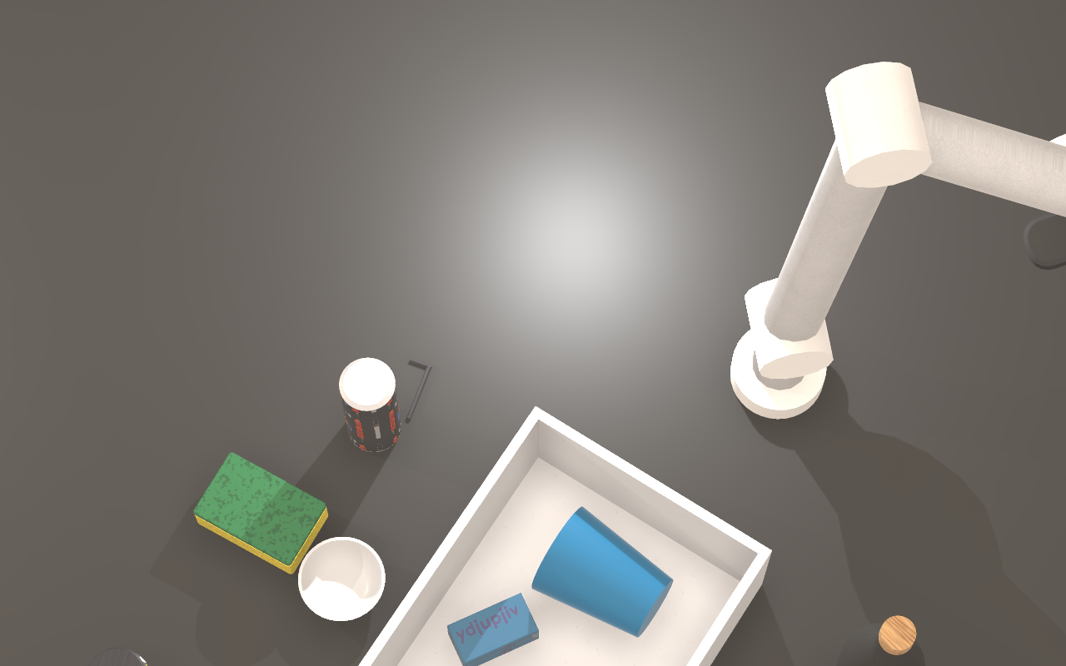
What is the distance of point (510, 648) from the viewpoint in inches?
101.61

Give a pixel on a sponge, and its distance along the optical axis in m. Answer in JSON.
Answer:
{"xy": [261, 513], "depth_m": 2.606}

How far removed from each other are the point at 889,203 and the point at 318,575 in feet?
2.265

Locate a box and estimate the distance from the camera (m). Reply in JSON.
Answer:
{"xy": [493, 631], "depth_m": 2.566}

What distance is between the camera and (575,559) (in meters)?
2.535

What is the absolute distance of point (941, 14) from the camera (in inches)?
111.57

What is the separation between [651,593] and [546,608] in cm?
12.6

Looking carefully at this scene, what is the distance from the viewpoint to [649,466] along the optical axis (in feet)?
8.732

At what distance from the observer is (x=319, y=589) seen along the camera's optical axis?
8.572 feet

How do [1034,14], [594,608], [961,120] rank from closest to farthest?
[961,120]
[594,608]
[1034,14]

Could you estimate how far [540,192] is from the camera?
276.4 centimetres

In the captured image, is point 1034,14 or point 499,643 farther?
point 1034,14

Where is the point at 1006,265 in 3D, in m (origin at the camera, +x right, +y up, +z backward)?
(0.477, 0.068, -2.735)

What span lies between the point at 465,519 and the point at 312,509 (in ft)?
0.570

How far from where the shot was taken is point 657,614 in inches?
102.61

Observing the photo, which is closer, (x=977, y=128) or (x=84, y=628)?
(x=977, y=128)

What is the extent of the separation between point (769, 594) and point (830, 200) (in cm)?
51.9

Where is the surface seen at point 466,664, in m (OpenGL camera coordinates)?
(-0.062, -0.313, -2.564)

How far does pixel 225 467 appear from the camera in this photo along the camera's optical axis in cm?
262.3
